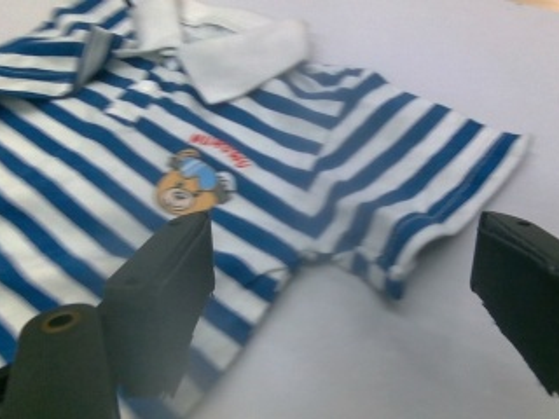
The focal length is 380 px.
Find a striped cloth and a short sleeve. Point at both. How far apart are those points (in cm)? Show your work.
Striped cloth: at (358, 170), depth ≈ 17.9 cm
Short sleeve: at (416, 163), depth ≈ 18.2 cm
Offset in the image plane ≈ 2.8 cm
Depth offset = 18.2 - 17.9 = 0.3 cm
Total distance = sqrt(offset in the image plane^2 + depth offset^2) = sqrt(2.8^2 + 0.3^2) = 2.8 cm
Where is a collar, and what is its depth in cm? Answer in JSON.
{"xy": [233, 61], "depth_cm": 21.4}
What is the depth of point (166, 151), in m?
0.19
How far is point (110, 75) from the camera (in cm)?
23.5
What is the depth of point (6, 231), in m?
0.17
